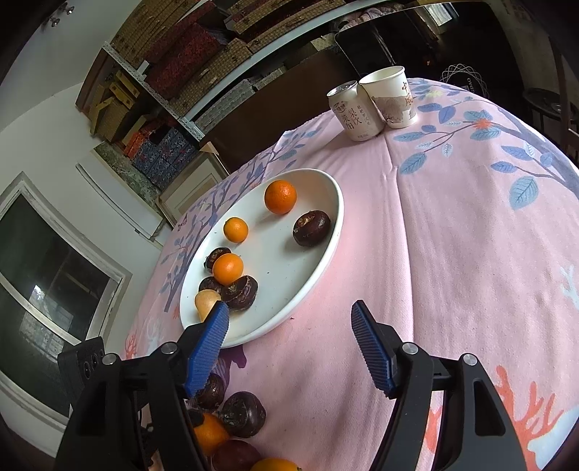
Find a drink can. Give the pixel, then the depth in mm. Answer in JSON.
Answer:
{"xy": [356, 112], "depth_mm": 271}

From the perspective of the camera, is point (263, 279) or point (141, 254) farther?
point (141, 254)

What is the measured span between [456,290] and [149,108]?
6.067 ft

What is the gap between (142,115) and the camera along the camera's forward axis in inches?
43.61

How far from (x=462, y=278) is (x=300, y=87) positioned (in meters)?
1.081

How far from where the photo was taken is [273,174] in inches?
16.83

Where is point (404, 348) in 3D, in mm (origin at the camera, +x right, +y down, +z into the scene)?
(44, 39, 72)

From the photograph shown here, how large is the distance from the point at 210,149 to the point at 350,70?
2.744 feet

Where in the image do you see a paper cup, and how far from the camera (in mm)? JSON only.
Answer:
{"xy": [392, 97], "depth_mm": 228}

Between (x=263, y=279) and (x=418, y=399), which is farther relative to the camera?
(x=263, y=279)

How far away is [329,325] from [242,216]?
0.243 metres

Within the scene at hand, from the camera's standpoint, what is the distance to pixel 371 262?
7.19 inches

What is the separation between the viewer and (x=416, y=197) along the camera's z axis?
186 millimetres

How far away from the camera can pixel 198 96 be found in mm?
912

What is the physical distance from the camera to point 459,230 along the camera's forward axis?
13.8 cm

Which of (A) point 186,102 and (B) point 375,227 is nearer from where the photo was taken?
(B) point 375,227

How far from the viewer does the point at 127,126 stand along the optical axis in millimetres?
1114

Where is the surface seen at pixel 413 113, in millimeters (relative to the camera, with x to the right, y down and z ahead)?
(178, -195, 246)

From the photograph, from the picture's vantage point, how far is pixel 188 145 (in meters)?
1.208
